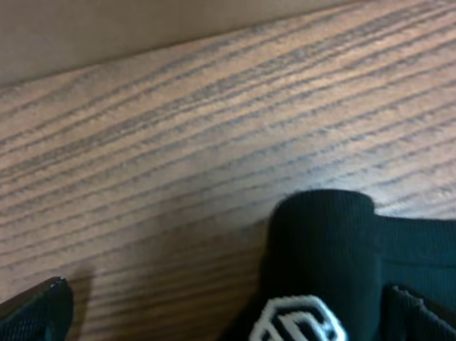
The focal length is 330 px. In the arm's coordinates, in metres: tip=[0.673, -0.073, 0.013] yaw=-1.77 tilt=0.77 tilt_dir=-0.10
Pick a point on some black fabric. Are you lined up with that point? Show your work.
Black fabric: at (344, 251)
Spot straight below the gripper: (229, 295)
Gap right in the image ≈ 0.035 m
Gap up in the image ≈ 0.013 m
Image right, in the arm's axes = (cos(yaw), sin(yaw)) = (cos(-1.77), sin(-1.77)) = (-0.198, -0.980)
Image up, in the arm's axes = (-sin(yaw), cos(yaw)) = (0.980, -0.198)
Move = gap right * image right + gap up * image up = 0.035 * (-0.198, -0.980) + 0.013 * (0.980, -0.198) = (0.006, -0.037) m
Target = tip + move = (0.673, -0.073) + (0.006, -0.037) = (0.679, -0.110) m
Distance to move = sqrt(0.006^2 + (-0.037)^2) = 0.037 m
Lined up (within 0.02 m)? 0.037 >= 0.02, so no
